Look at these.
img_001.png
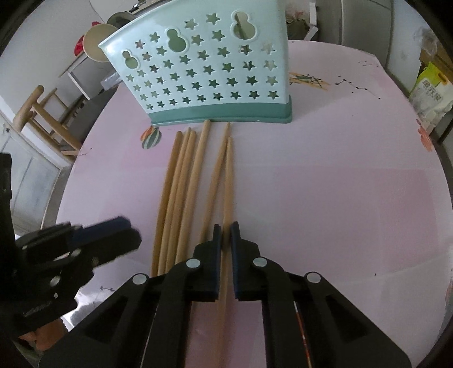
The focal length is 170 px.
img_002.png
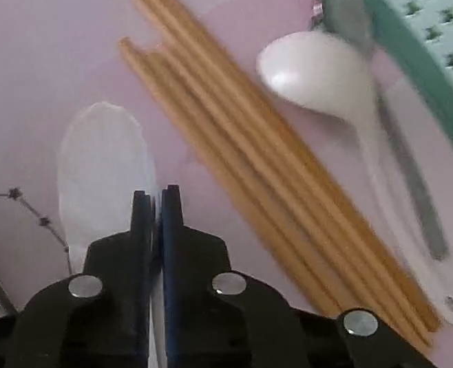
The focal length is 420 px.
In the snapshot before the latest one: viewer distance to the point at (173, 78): 14.9cm
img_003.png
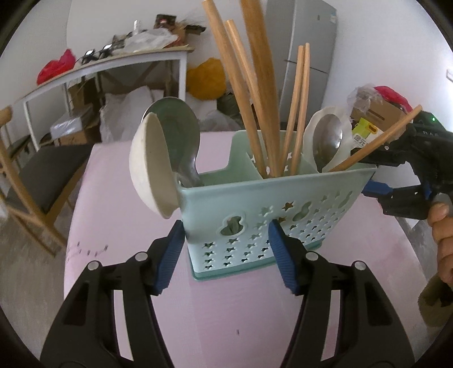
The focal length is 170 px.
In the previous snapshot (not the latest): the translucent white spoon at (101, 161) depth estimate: 15.6cm
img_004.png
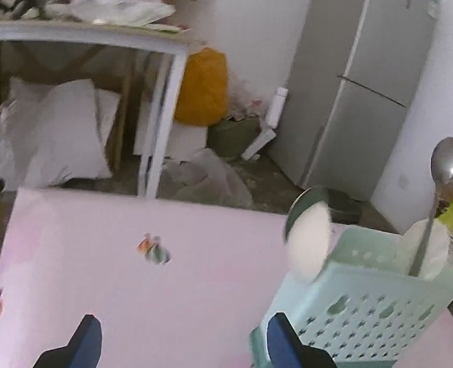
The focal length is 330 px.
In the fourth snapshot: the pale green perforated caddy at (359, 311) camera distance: 24.9cm
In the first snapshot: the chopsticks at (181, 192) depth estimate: 15.8cm
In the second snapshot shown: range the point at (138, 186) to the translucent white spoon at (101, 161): 1.9cm
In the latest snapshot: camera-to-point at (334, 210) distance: 146.7cm
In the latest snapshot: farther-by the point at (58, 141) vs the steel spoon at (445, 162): 103.8cm
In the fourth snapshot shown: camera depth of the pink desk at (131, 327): 28.0cm
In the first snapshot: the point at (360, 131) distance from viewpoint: 14.2cm
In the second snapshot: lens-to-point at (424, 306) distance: 20.1cm
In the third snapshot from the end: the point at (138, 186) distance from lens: 15.1cm
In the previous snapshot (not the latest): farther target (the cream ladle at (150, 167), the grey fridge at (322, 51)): the grey fridge
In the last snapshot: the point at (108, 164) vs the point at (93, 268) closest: the point at (93, 268)
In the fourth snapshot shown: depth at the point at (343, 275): 22.3cm
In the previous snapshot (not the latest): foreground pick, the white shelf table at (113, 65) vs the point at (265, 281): the point at (265, 281)
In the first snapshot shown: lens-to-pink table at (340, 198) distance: 12.1cm
